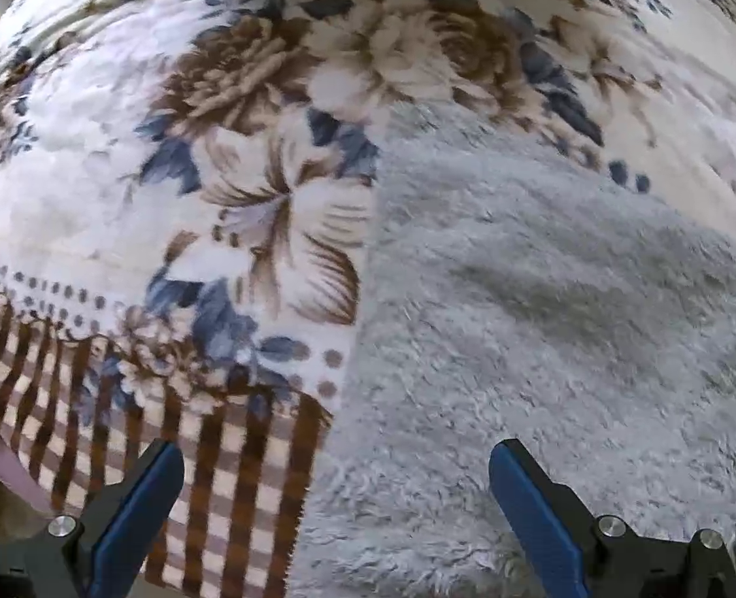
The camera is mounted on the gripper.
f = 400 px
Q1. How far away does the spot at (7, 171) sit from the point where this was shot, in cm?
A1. It's 27.4 centimetres away.

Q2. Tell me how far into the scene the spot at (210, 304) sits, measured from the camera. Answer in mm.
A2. 224 millimetres, roughly.

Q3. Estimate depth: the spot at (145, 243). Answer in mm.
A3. Maybe 238 millimetres.

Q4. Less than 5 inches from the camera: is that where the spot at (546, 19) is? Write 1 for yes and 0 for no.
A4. 0

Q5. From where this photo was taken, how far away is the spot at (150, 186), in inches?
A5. 9.7 inches or so.

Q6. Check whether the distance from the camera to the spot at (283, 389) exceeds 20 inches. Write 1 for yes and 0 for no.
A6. 0

